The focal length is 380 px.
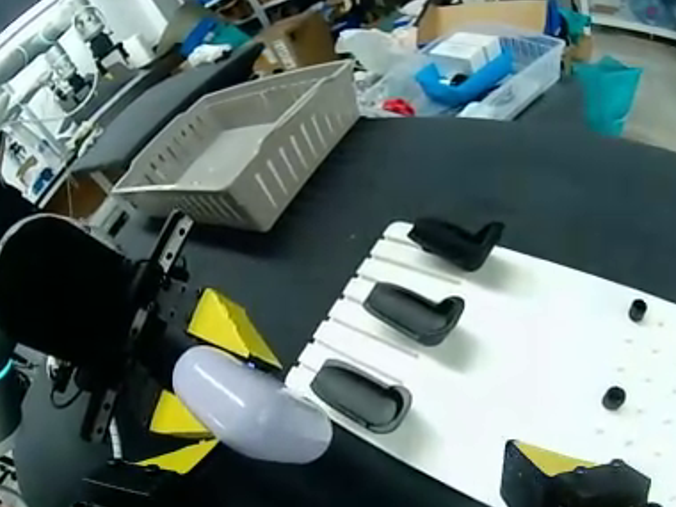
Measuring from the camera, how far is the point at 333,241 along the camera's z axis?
33.9cm

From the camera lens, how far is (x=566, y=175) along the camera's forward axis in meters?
0.28

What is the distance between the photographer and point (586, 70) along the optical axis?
0.91 metres

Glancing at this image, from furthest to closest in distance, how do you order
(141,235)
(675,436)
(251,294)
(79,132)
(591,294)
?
(79,132), (141,235), (251,294), (591,294), (675,436)

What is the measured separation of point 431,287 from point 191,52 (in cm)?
326.7

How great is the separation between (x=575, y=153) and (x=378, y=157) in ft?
0.67

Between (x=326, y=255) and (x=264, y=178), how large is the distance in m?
0.11

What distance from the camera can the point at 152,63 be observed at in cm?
321.5

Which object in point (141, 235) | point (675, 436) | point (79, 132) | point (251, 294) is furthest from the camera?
point (79, 132)

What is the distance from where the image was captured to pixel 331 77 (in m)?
0.41

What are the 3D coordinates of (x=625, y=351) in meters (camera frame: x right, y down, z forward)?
(0.168, 0.052, 0.167)

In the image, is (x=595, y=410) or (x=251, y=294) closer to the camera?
(x=595, y=410)

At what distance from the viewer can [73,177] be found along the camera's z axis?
1558mm

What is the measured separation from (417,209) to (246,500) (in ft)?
0.89

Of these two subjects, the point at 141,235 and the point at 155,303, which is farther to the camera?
the point at 141,235

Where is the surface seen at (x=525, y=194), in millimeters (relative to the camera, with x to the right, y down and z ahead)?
(155, -54, 284)

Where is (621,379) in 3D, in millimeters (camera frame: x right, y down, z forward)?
(160, 66, 159)

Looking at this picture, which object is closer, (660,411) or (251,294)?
(660,411)

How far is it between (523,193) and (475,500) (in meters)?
0.24

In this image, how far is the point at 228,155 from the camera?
0.58 meters

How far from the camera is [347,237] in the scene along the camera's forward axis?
0.33 metres

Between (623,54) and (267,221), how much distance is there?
2.70 meters

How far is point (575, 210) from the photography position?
25.4 centimetres
